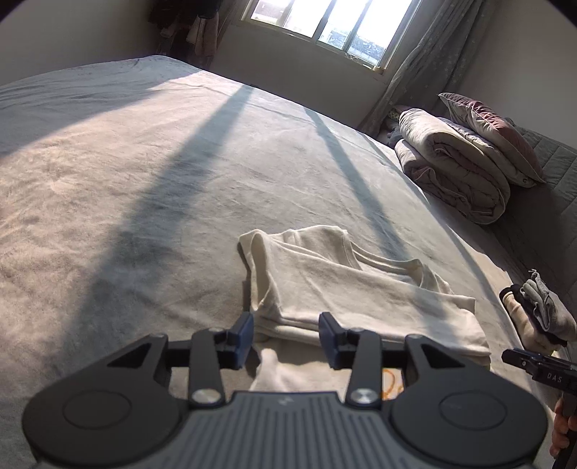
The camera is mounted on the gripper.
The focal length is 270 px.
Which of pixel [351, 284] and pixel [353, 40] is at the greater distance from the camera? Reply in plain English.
That's pixel [353, 40].
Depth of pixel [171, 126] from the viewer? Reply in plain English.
It's 17.4 in away.
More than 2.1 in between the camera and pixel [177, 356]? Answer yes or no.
yes
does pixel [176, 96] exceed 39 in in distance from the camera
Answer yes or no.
no
